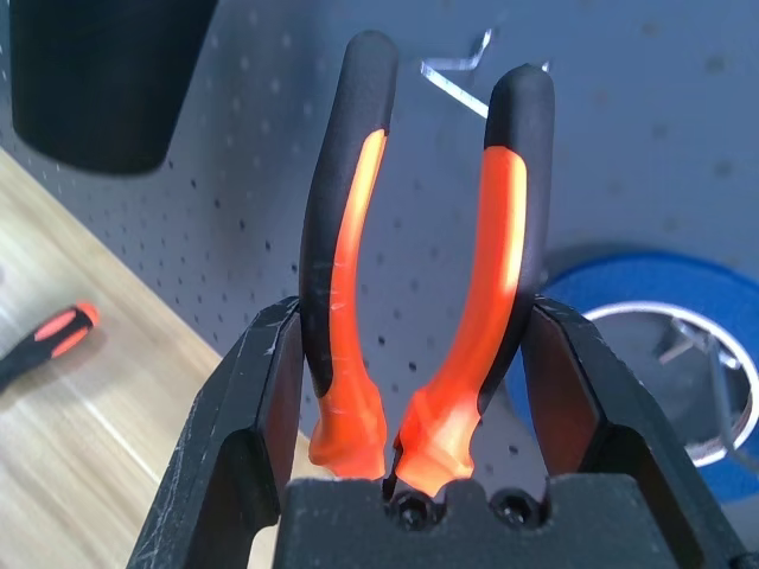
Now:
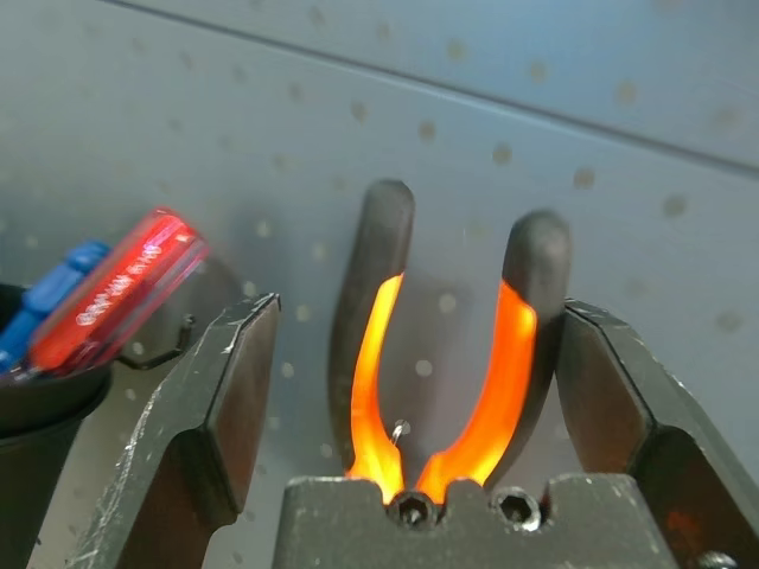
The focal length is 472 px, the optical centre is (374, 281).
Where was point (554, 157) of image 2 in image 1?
out of view
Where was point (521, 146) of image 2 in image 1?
out of view
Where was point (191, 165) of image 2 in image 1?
out of view
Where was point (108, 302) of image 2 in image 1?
out of view
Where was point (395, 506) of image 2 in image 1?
on the gripper
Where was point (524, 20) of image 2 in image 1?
out of view
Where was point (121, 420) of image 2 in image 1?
[242, 47]
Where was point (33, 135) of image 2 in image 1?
out of view
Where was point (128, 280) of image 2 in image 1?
out of view
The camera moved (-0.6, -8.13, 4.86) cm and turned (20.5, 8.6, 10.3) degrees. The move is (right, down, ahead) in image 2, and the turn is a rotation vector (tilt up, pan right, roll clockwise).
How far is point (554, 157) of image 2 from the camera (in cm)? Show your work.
In image 1: out of view, so can't triangulate
Depth ≈ 13.7 cm
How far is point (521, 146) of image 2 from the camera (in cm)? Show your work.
In image 1: out of view, so can't triangulate
Depth ≈ 13.9 cm
